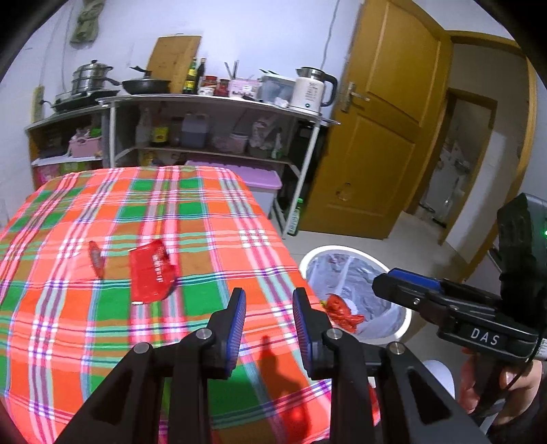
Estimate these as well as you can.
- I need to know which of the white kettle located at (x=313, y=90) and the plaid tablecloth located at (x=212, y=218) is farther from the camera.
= white kettle
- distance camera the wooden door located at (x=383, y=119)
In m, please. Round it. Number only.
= 0.97
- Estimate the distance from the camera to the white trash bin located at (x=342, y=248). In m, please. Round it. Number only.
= 0.45
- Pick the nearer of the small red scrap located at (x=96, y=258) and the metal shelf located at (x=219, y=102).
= small red scrap
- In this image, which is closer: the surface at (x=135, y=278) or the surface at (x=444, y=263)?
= surface at (x=135, y=278)
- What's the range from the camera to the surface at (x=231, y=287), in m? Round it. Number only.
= 0.24
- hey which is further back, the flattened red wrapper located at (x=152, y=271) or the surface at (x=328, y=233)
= surface at (x=328, y=233)
